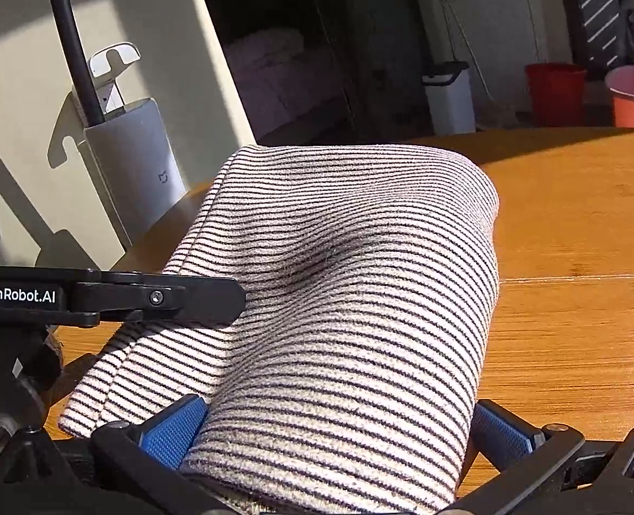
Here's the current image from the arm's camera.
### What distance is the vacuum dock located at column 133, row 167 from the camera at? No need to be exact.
49 cm

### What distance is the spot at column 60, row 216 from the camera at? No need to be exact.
63 cm

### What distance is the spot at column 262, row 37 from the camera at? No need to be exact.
186 cm

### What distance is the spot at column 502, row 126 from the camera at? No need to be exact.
189 cm

